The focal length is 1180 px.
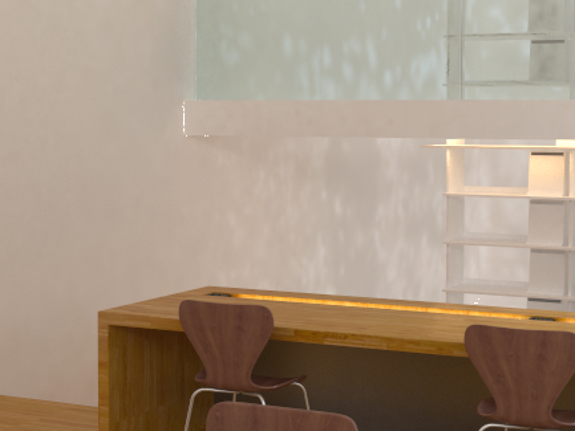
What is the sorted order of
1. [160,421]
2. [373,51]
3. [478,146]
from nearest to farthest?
[160,421]
[373,51]
[478,146]

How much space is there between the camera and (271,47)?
7.33 m

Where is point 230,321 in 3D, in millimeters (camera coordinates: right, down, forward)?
(-196, 372, 4217)

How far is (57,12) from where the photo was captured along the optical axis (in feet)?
21.3

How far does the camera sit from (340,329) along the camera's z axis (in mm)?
4179

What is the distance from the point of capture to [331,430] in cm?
263

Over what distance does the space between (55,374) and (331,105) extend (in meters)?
2.18

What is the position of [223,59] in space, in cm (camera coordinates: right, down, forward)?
(-40, -99, 751)

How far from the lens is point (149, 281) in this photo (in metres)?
7.31

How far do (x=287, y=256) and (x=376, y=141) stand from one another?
1.74m

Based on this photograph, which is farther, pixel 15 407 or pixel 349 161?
pixel 349 161

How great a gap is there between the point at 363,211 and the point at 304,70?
2.81 m

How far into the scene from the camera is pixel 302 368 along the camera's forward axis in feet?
16.6

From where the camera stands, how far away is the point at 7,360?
629 cm

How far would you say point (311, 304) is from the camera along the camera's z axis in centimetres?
475

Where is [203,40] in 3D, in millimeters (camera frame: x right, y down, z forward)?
(-528, -1119, 7572)

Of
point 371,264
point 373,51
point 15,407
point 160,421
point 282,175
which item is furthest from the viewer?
point 371,264

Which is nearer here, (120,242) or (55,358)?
(55,358)

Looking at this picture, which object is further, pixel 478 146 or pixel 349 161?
pixel 349 161

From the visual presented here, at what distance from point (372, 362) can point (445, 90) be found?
2.38 m

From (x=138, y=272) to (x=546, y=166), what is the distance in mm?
2725

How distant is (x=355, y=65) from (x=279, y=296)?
2.46m

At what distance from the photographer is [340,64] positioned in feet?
23.3
